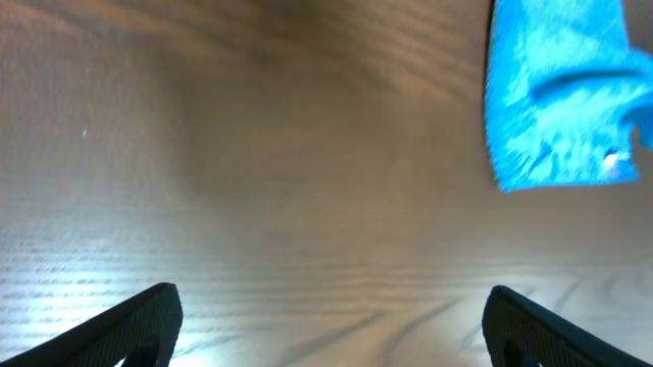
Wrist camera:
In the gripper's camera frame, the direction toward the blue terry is up.
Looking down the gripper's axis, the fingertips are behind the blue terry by 264 mm.
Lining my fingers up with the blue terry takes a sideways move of 236 mm right.
